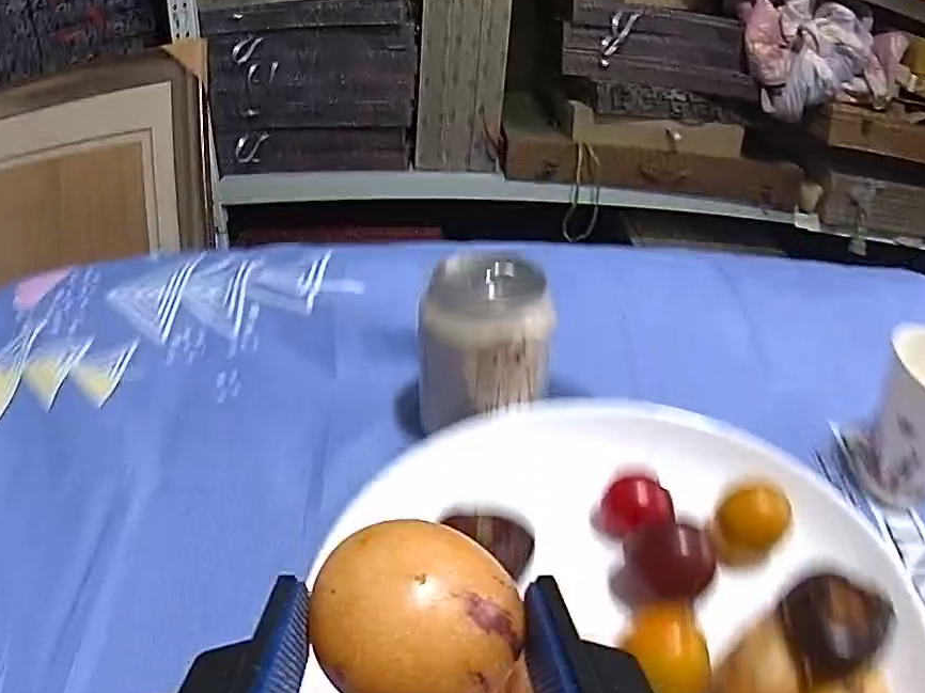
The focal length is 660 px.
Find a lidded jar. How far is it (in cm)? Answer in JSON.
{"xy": [485, 345], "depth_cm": 28.6}
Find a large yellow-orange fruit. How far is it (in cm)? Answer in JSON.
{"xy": [413, 612], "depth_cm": 10.8}
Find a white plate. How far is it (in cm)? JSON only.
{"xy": [531, 457], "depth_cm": 30.0}
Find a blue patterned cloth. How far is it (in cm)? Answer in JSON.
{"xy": [50, 564], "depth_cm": 27.9}
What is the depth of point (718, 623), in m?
0.249
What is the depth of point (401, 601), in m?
0.109
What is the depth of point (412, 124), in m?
1.164
